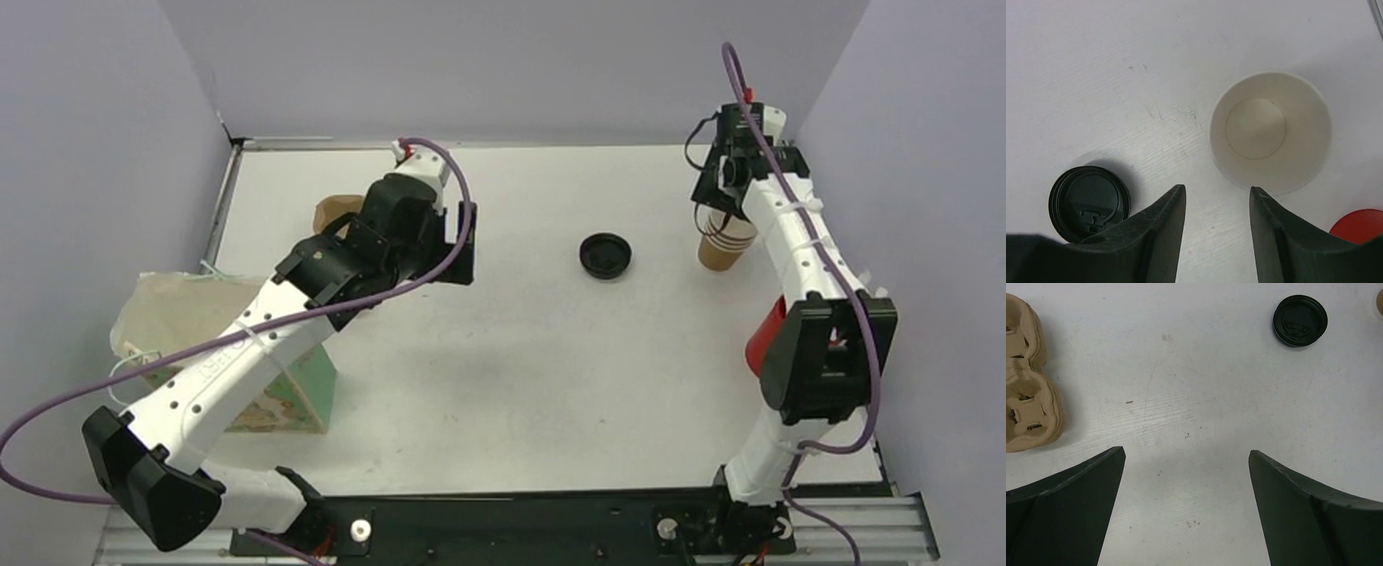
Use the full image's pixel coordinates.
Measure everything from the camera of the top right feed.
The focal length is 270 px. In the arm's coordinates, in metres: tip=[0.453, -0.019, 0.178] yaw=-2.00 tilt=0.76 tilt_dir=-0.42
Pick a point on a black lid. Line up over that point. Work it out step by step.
Black lid: at (1089, 202)
Spot straight below the gripper: (1218, 170)
Error right in the image ≈ -0.152 m
Error up in the image ≈ -0.052 m
Image right, in the arm's axes = (cos(yaw), sin(yaw)) = (cos(-2.00), sin(-2.00)) = (-0.416, -0.909)
Image up, in the arm's axes = (-sin(yaw), cos(yaw)) = (0.909, -0.416)
Move = error right × image right + error up × image up = -0.152 × (-0.416, -0.909) + (-0.052) × (0.909, -0.416) = (0.016, 0.160) m
Target = tip + move = (0.453, -0.019) + (0.016, 0.160) = (0.469, 0.141) m
Length of the move = √(0.016² + 0.160²) = 0.161 m
Lined up to begin with (within 0.02 m)? 0.161 ≥ 0.02, so no
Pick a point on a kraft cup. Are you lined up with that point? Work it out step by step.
Kraft cup: at (1270, 131)
Spot straight below the gripper: (1218, 170)
Error right in the image ≈ 0.060 m
Error up in the image ≈ 0.032 m
Image right, in the arm's axes = (cos(yaw), sin(yaw)) = (cos(-2.00), sin(-2.00)) = (-0.416, -0.909)
Image up, in the arm's axes = (-sin(yaw), cos(yaw)) = (0.909, -0.416)
Move = error right × image right + error up × image up = 0.060 × (-0.416, -0.909) + 0.032 × (0.909, -0.416) = (0.004, -0.068) m
Target = tip + move = (0.453, -0.019) + (0.004, -0.068) = (0.457, -0.087) m
Length of the move = √(0.004² + (-0.068)²) = 0.068 m
Lined up (within 0.02 m)? 0.068 ≥ 0.02, so no
